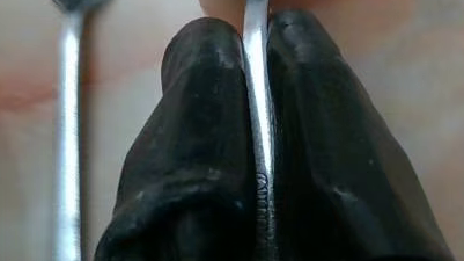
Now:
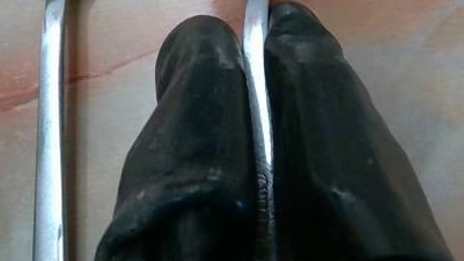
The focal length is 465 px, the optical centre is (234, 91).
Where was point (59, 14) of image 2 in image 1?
[75, 28]
